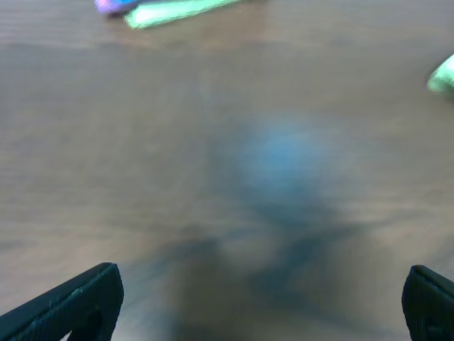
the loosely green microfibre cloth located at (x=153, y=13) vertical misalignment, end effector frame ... up by 0.079 meters
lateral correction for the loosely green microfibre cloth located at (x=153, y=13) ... left
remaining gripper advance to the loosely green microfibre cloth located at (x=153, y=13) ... 0.258 meters
